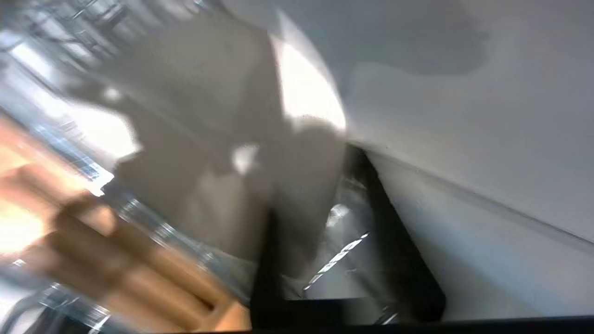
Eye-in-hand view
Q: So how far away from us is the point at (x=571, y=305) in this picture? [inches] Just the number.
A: 7.8
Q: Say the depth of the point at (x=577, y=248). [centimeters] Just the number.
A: 21.0
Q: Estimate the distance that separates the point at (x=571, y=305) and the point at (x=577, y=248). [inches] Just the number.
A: 1.6
